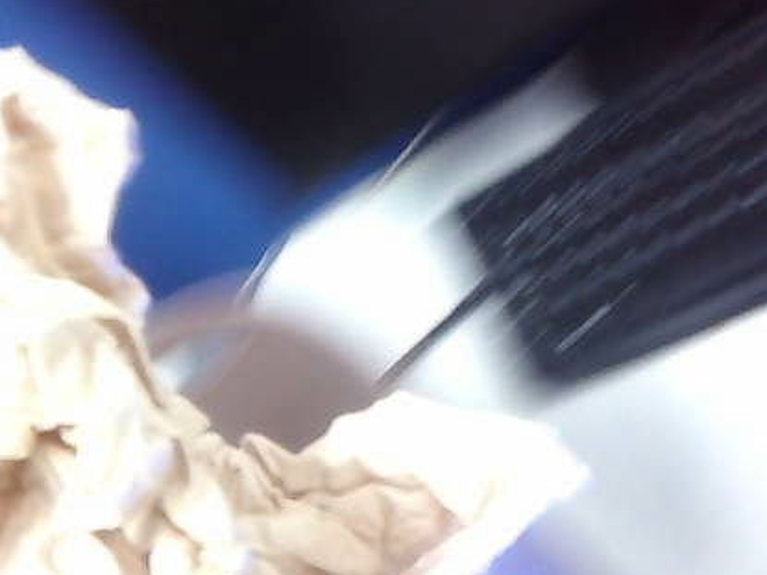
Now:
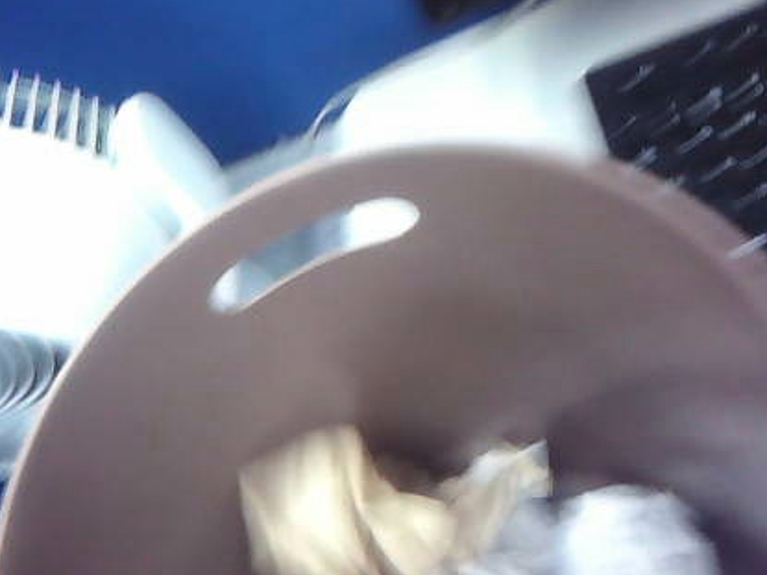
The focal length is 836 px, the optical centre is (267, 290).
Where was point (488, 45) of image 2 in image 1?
[379, 197]
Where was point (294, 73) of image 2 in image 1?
[230, 243]
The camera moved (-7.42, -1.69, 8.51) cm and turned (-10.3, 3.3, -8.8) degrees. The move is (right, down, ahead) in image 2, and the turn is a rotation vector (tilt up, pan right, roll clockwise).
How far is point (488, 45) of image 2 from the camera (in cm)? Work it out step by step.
Match in image 1: (379, 197)
Lens distortion: small
With the camera's turn undone = (379, 197) rotated by (10.3, -3.3, 8.8) degrees = (358, 57)
Shift in x = 358 - 488 = -130 px
Pixels from centre = 358 - 267 = 91 px
Depth = (focal length · move right - pixels from centre · move ahead) / shift = (836 · (-7.42) - 91 · 8.51) / (-130) = (-6203.12 - 774.41) / (-130) = -6977.53 / (-130) = 53.7 cm
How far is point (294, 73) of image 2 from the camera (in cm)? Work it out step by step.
Match in image 1: (230, 243)
Lens distortion: small
With the camera's turn undone = (230, 243) rotated by (10.3, -3.3, 8.8) degrees = (200, 80)
Shift in x = 200 - 294 = -94 px
Pixels from centre = 200 - 267 = -67 px
Depth = (focal length · move right - pixels from centre · move ahead) / shift = (836 · (-7.42) - (-67) · 8.51) / (-94) = (-6203.12 - (-570.17)) / (-94) = -5632.95 / (-94) = 59.9 cm
